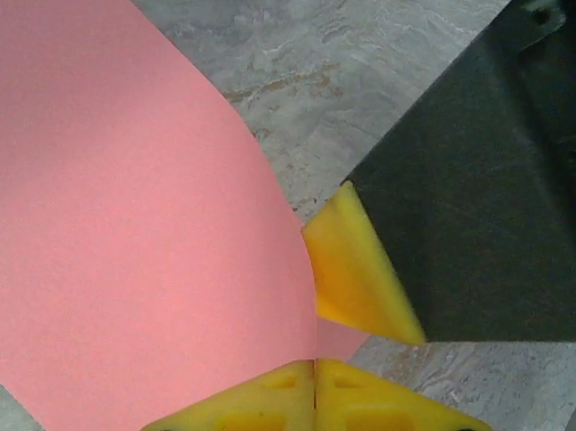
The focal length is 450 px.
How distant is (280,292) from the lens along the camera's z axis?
0.154 metres

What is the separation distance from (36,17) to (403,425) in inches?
6.04

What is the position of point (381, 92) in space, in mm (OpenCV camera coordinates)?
(41, -53, 191)

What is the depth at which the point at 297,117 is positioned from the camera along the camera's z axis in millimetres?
172

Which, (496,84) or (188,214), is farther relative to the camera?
(188,214)

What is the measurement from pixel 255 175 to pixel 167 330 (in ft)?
0.195

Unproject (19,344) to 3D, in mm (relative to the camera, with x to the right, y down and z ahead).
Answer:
(-73, 35, 123)

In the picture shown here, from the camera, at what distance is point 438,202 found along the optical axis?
3.16 inches

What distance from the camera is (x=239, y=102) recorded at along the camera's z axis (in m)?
0.164

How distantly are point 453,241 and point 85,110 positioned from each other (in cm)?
11.8

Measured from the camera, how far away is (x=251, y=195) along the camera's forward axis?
6.18 inches

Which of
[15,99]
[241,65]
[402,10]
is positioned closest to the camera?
[15,99]

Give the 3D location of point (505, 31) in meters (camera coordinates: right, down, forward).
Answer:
(0.039, -0.033, 0.078)

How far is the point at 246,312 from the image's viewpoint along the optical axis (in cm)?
14.8

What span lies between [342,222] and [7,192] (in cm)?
10.0

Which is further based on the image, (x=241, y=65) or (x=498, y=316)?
(x=241, y=65)

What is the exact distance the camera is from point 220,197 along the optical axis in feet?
0.500

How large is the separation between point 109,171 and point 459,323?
11.0cm

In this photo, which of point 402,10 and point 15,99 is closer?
point 15,99

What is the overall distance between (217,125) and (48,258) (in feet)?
0.224

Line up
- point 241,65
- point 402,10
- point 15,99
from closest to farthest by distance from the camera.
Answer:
point 15,99 < point 241,65 < point 402,10

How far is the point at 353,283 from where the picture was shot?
9.2 centimetres

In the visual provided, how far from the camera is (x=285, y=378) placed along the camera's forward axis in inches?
3.19
